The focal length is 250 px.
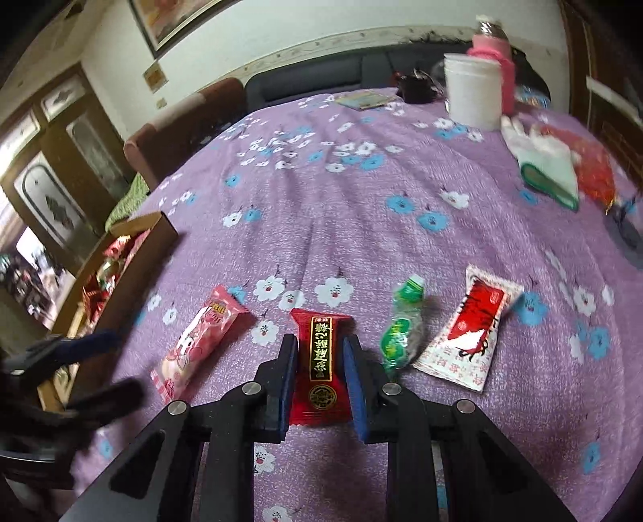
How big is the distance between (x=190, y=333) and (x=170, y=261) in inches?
5.30

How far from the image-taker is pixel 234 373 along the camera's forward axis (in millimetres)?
145

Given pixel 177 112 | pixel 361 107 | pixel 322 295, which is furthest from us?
pixel 177 112

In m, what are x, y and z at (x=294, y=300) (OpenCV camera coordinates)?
(-0.016, 0.016, 0.166)

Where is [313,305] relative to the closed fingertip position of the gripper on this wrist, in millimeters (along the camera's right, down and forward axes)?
(-4, -18, 31)

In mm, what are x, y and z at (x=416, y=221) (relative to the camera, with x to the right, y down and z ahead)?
(76, -43, 174)

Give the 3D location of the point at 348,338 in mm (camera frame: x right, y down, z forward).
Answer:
(15, 29, 117)

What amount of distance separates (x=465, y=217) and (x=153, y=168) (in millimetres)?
1467

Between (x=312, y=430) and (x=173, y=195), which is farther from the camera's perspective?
(x=173, y=195)

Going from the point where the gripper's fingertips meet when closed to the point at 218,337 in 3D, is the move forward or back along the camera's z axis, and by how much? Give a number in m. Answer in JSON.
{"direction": "forward", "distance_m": 0.027}

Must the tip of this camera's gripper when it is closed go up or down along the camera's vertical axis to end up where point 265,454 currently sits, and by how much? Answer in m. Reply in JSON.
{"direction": "down", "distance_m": 0.062}

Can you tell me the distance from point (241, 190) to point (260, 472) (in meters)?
0.288

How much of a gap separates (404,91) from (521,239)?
0.375 m

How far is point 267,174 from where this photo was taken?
28.7 cm

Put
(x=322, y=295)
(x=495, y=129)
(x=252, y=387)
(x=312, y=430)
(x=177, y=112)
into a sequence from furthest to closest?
(x=177, y=112) → (x=495, y=129) → (x=322, y=295) → (x=312, y=430) → (x=252, y=387)

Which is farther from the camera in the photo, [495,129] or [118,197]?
[118,197]

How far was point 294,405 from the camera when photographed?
0.361 ft

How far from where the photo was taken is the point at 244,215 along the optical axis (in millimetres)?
246

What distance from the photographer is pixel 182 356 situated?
145 millimetres

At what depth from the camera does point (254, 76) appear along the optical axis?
1239 mm

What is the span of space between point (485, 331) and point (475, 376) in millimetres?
23

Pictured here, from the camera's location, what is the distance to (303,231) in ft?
0.665

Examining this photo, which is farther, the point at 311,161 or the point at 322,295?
the point at 311,161

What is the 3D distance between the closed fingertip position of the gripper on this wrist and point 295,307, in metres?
0.040

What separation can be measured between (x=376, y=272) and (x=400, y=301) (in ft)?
0.139

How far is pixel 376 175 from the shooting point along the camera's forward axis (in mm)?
220

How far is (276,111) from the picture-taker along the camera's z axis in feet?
1.733
